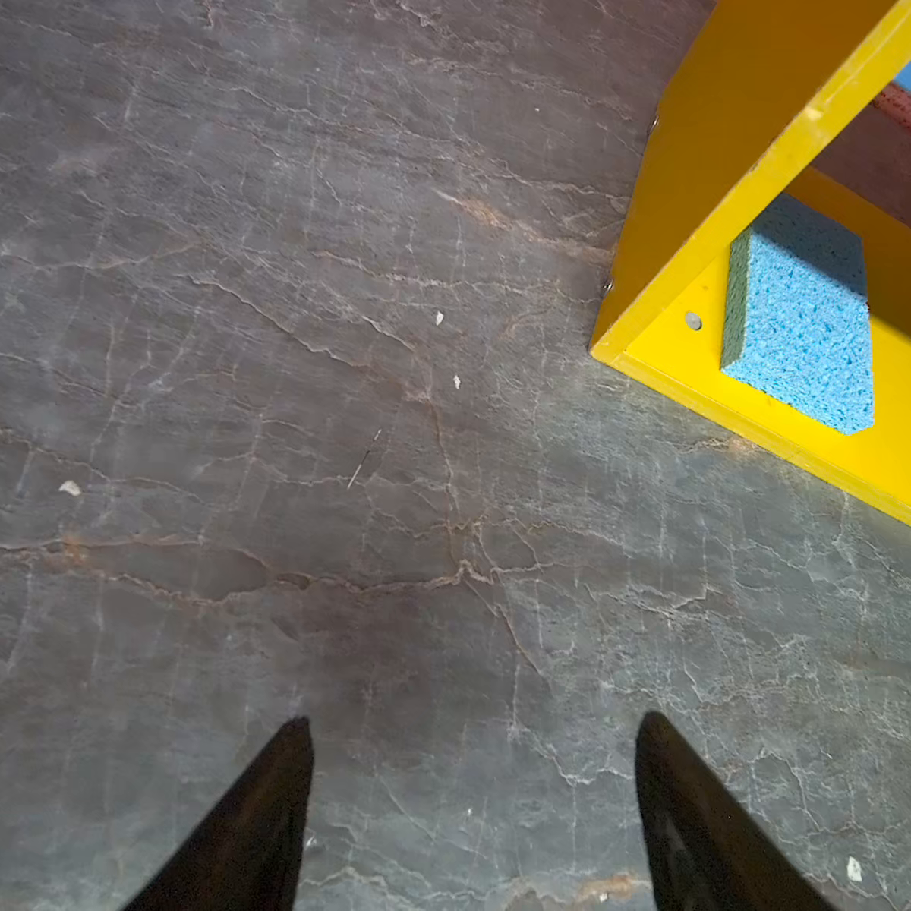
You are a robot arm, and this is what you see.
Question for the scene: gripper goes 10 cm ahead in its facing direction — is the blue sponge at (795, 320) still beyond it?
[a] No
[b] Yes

[b] Yes

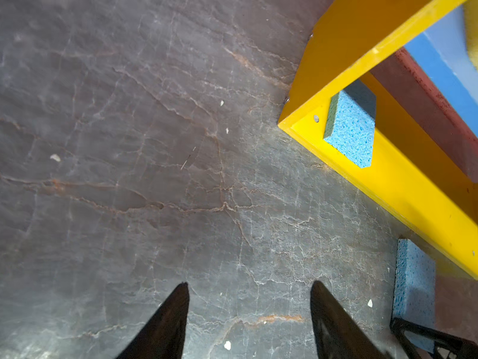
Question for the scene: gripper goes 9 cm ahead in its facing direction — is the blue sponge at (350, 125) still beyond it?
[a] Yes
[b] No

[a] Yes

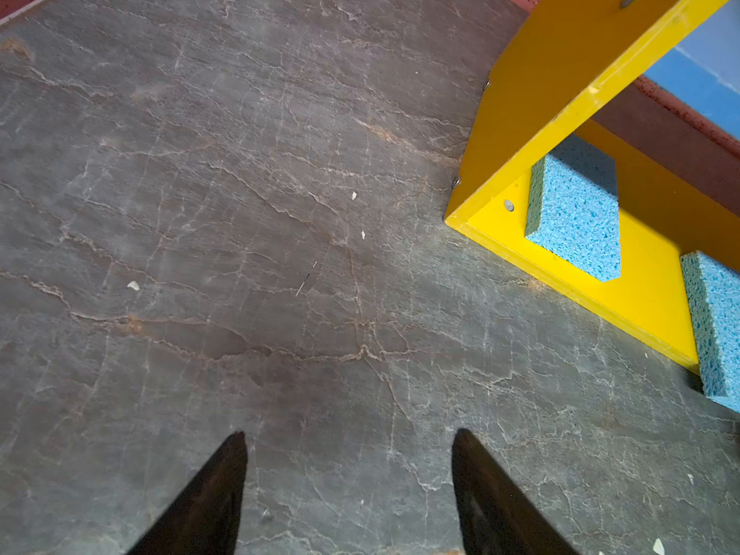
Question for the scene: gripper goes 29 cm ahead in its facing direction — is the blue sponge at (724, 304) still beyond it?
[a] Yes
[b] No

[b] No

